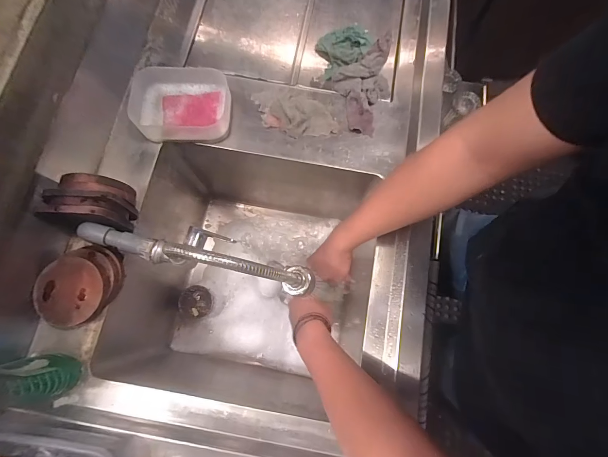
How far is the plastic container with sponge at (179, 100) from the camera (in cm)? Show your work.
Opposite edges: (127, 104), (231, 104)
Real span ≈ 18.4 cm
Span in the image = 231 - 127 = 104 px
Focal length ≈ 320 px
Distance from the camera = focal length * real span / span in the image = 320 * 18.4 / 104 = 56.6 cm
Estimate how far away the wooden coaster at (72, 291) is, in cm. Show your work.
Opposite edges: (66, 254), (66, 329)
Real span ≈ 10.8 cm
Span in the image = 329 - 254 = 75 px
Distance from the camera = focal length * real span / span in the image = 320 * 10.8 / 75 = 46.1 cm
